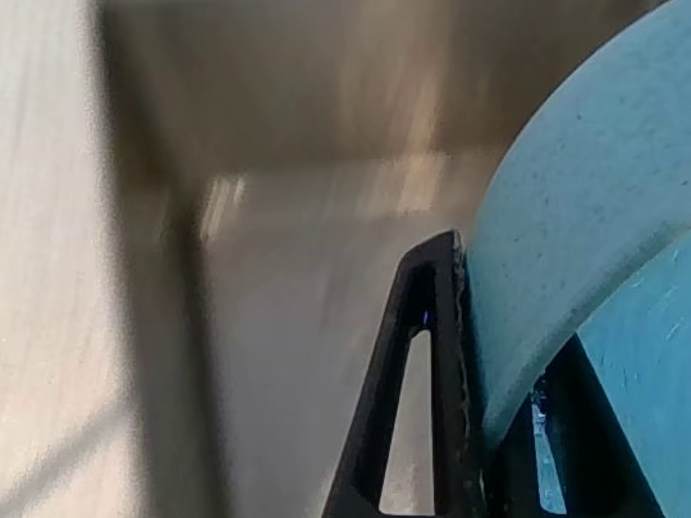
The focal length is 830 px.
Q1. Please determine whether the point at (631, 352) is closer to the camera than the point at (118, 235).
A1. yes

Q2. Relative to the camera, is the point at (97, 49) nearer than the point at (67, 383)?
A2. no

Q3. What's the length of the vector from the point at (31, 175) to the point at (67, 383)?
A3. ~0.071 m

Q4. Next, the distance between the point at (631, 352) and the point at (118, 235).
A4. ~0.184 m

